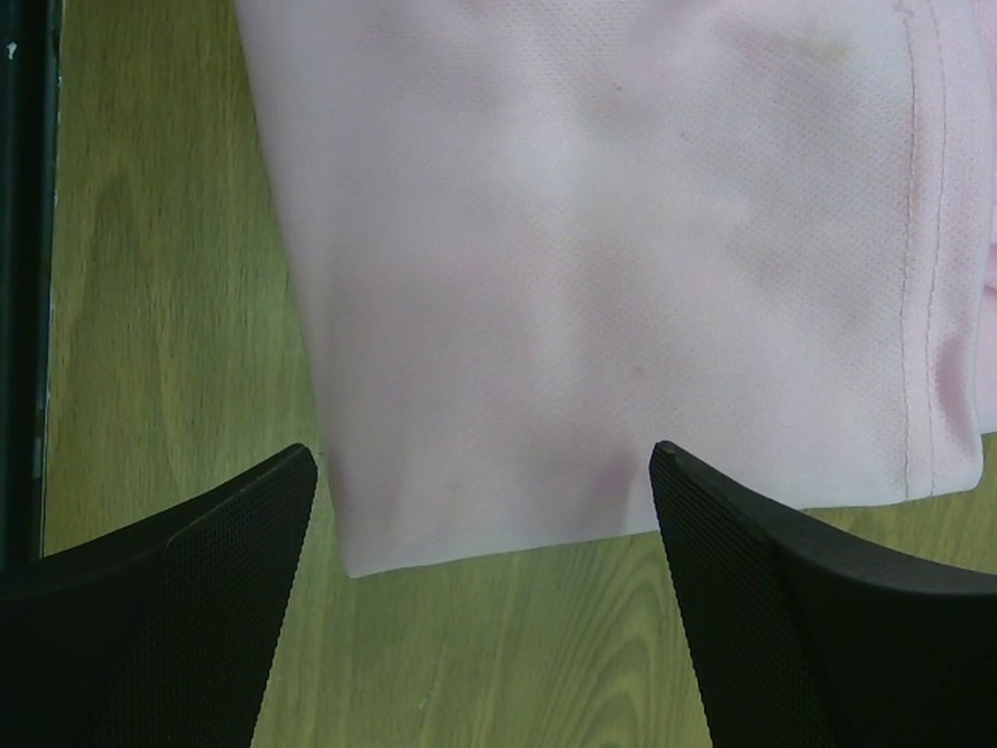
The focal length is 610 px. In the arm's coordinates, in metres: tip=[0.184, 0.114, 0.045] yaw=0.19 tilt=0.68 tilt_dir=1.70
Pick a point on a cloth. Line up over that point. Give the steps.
Cloth: pixel (594, 229)
Where the gripper would land: (476, 421)
Offset right in the image ≈ 0.035 m
Offset up in the image ≈ 0.055 m
Image right, in the arm's axes = (cos(yaw), sin(yaw)) = (cos(0.19), sin(0.19)) = (0.982, 0.189)
Image up, in the arm's axes = (-sin(yaw), cos(yaw)) = (-0.189, 0.982)
Move = offset right * image right + offset up * image up = 0.035 * (0.982, 0.189) + 0.055 * (-0.189, 0.982) = (0.024, 0.061) m
Target = tip + move = (0.184, 0.114) + (0.024, 0.061) = (0.208, 0.175) m
Distance to move = sqrt(0.024^2 + 0.061^2) = 0.066 m
Lined up before the move (within 0.02 m)? 0.066 >= 0.02, so no
